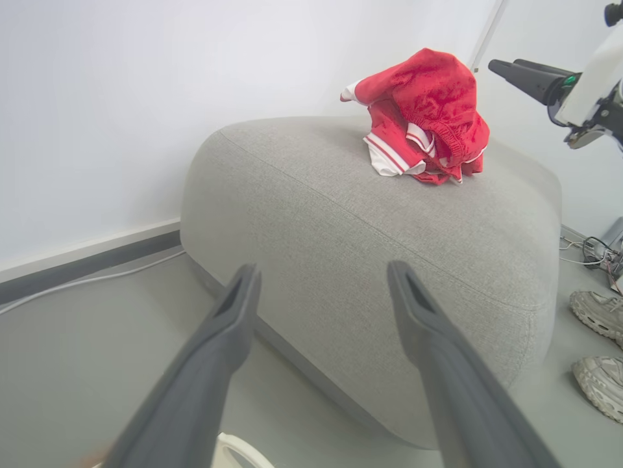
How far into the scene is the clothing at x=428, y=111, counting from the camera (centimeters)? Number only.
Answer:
43
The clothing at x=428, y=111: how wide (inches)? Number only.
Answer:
6
